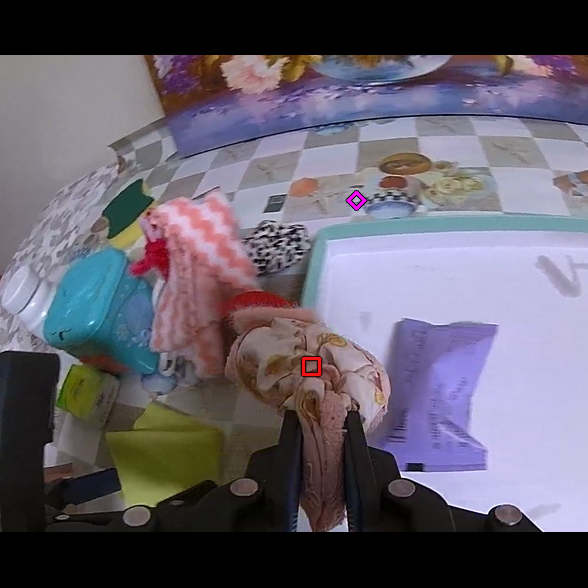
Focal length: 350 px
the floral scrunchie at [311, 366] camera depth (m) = 0.134
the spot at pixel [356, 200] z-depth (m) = 0.309
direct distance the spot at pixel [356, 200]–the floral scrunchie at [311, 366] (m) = 0.214
